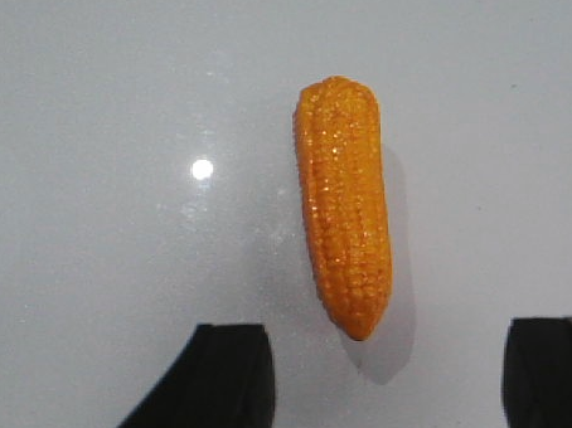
Q: How wide is the orange corn where the fingers would close on it (millimeters)? A rough figure will do.
A: About 41 mm.
Q: Estimate the actual length of the orange corn. In millimeters, please. A rough figure will do.
A: About 134 mm.
